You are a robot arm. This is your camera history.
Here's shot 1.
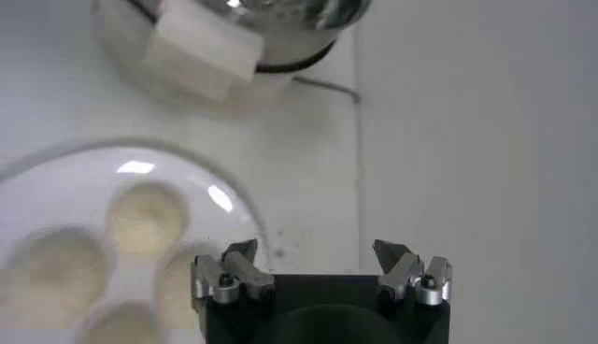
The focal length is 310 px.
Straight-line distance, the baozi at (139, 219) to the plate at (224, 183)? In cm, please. 10.8 cm
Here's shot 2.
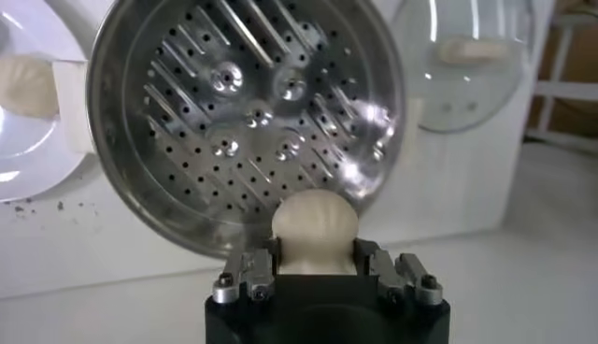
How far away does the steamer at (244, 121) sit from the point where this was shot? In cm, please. 35.1 cm
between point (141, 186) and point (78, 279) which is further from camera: point (78, 279)
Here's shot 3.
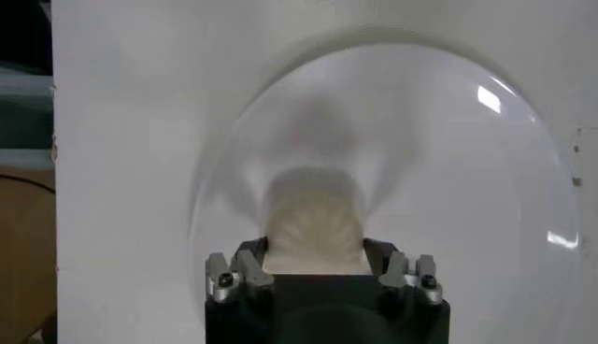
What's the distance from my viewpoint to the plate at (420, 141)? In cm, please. 25.8 cm
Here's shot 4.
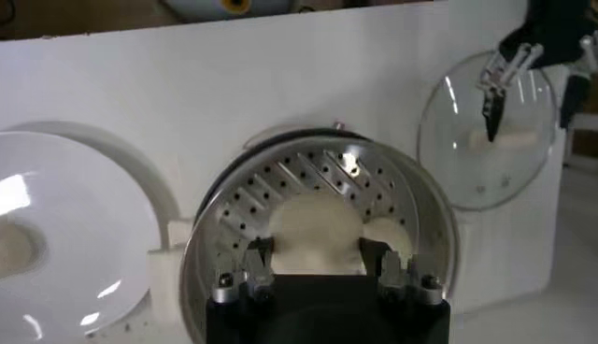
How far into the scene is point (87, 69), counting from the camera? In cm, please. 41.1 cm
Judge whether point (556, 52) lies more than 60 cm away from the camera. nope
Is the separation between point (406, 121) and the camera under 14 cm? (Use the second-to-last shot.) nope
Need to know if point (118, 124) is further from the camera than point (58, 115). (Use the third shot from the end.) nope
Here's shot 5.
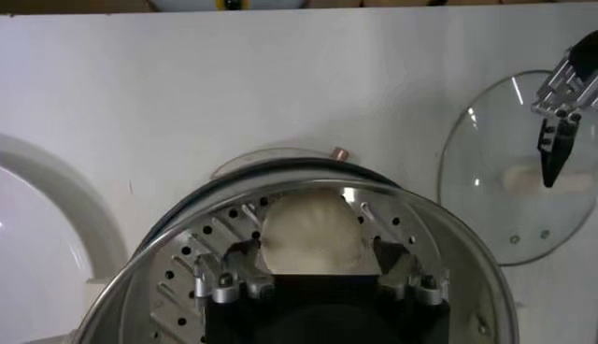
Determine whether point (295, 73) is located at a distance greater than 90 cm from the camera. nope
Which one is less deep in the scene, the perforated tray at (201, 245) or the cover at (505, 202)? the perforated tray
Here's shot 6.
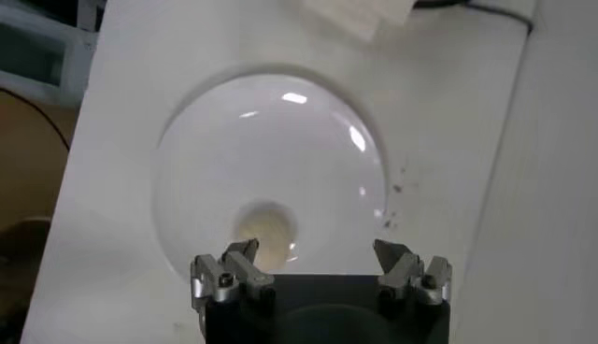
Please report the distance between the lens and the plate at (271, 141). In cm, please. 42.3 cm
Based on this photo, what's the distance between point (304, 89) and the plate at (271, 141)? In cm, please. 8.2 cm
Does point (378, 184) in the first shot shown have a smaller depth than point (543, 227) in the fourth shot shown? yep
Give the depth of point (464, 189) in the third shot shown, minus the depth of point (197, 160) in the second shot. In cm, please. -8.7 cm
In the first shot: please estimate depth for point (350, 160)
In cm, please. 50.6 cm
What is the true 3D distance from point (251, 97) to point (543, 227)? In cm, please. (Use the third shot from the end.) 65.0 cm
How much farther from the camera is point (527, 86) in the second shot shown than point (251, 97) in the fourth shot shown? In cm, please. 12.4 cm
